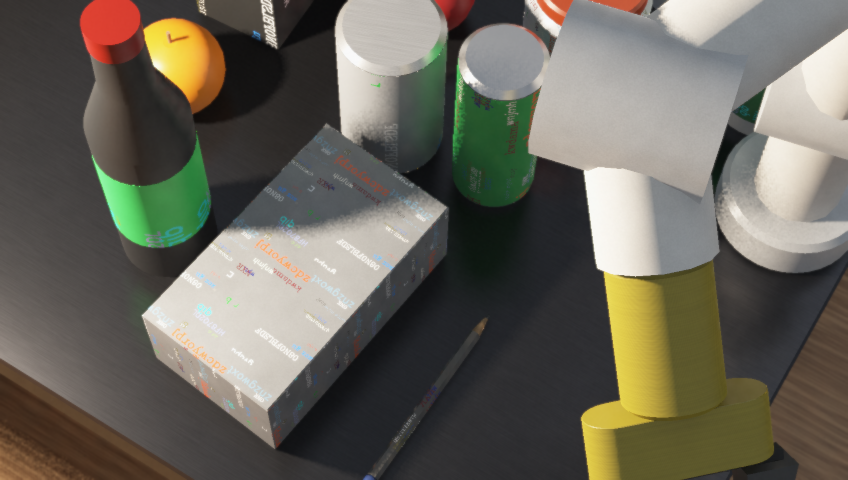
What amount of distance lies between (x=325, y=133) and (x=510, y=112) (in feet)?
0.404

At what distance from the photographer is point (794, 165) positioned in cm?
91.7

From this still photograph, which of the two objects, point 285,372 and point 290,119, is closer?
point 285,372

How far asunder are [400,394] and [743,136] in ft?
0.950

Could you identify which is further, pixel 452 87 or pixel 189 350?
pixel 452 87

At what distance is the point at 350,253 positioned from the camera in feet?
3.023

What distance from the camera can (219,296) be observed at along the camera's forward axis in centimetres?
90.7

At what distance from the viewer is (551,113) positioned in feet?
2.127

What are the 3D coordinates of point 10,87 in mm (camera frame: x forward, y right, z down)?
(1045, -274, -101)

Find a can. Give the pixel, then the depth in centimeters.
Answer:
[393, 78], 91.5 centimeters

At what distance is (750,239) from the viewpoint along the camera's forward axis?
97.0 cm

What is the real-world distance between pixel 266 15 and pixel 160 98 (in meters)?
0.206

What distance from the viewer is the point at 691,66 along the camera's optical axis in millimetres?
640

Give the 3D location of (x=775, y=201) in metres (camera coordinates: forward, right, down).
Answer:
(0.958, 0.214, -0.023)

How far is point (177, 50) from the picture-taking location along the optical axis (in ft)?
3.252

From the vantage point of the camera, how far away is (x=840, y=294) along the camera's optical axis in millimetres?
1838

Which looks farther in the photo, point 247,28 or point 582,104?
point 247,28

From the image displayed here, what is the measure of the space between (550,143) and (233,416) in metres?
0.355
